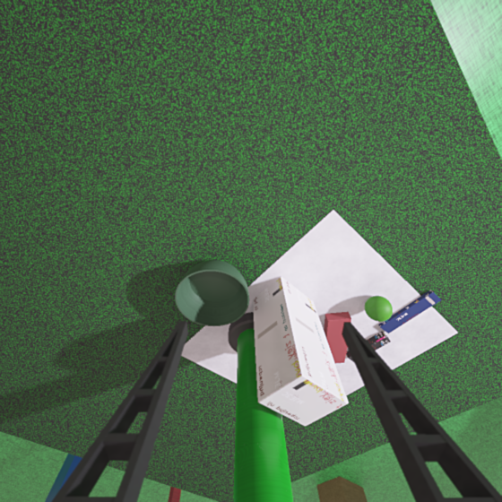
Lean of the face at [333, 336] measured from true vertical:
90 deg
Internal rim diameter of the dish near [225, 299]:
3.8 inches
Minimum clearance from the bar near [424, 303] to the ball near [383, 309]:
1.4 inches
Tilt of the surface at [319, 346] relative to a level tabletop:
90 deg
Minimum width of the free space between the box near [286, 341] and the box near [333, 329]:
1.4 inches
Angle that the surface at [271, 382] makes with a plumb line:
0 deg
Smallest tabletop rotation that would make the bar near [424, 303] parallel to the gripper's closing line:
50 deg
